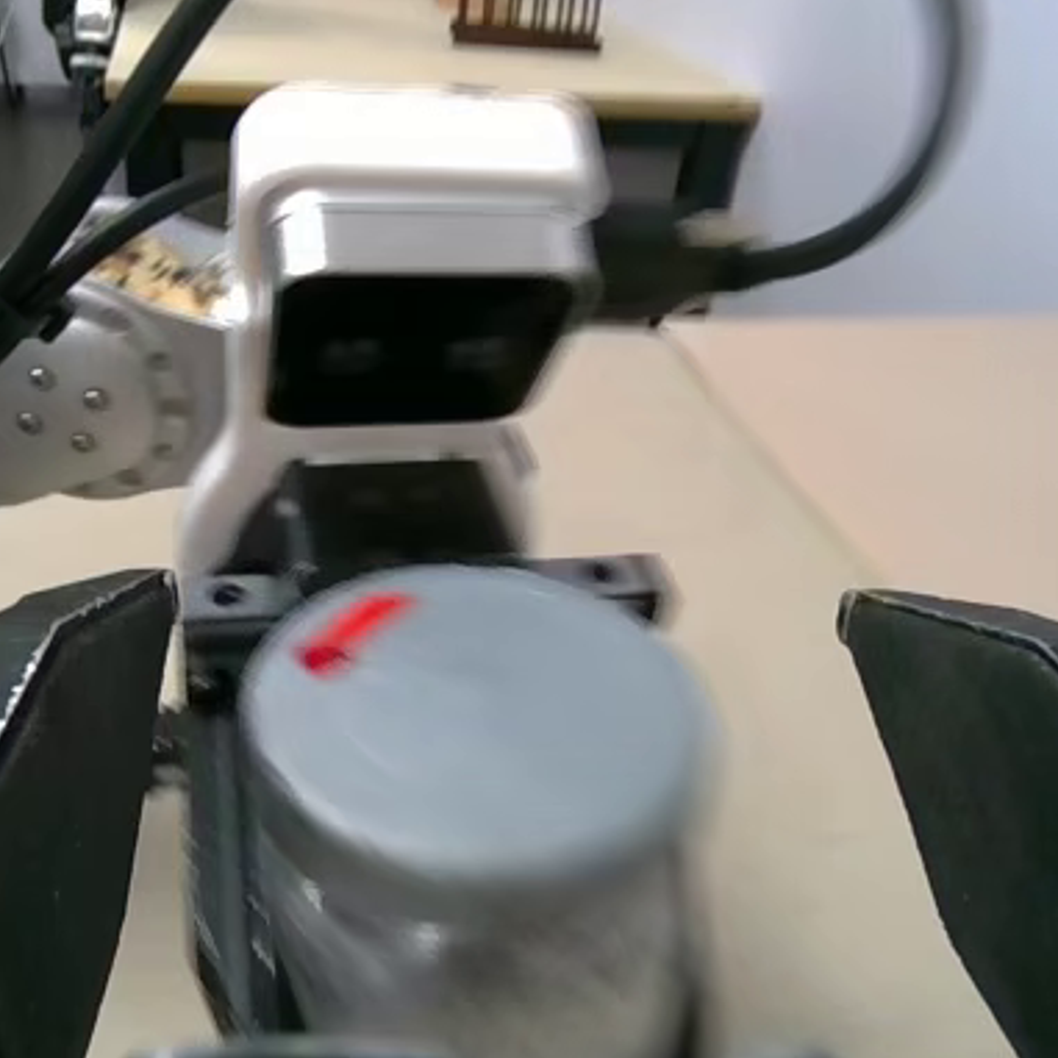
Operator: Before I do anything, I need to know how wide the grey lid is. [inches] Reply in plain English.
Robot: I'd put it at 1.7 inches.
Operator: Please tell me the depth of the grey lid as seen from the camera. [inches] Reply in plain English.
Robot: The depth is 4.0 inches.
